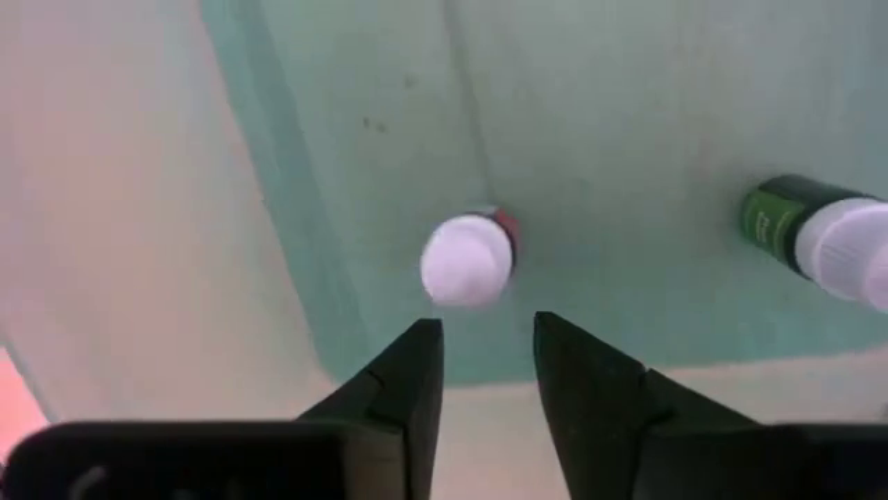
Input: Starting above the white cap near (x=466, y=254), does the gripper need to move right in the image to reach the small bottle near (x=815, y=222)?
Output: yes
Input: With zero at the image's left edge, would a horizontal ruler reading at the white cap near (x=466, y=254) exceed one at the small bottle near (x=815, y=222)?
Output: no
